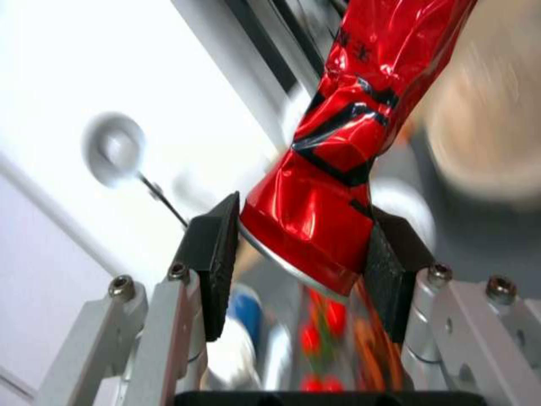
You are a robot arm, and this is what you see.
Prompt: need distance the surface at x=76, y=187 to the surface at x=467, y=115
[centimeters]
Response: 122.7

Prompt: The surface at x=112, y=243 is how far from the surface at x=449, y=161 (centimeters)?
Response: 124.5

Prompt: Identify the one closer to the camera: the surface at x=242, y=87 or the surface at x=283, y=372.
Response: surface at x=283, y=372

